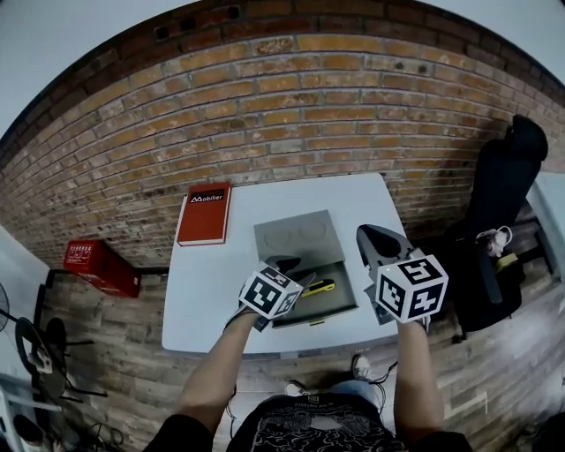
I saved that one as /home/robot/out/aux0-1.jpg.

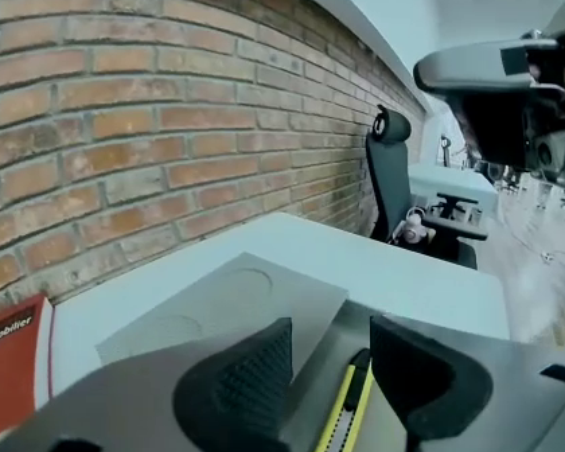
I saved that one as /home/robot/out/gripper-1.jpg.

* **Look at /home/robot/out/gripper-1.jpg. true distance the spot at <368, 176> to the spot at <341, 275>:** 919 millimetres
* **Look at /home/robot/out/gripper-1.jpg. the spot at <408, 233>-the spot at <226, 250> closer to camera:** the spot at <226, 250>
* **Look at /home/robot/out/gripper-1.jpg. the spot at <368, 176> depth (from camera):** 1071 millimetres
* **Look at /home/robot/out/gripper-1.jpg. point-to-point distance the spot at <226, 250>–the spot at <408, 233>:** 929 millimetres
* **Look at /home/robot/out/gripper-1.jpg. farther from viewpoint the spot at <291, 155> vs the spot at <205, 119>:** the spot at <291, 155>
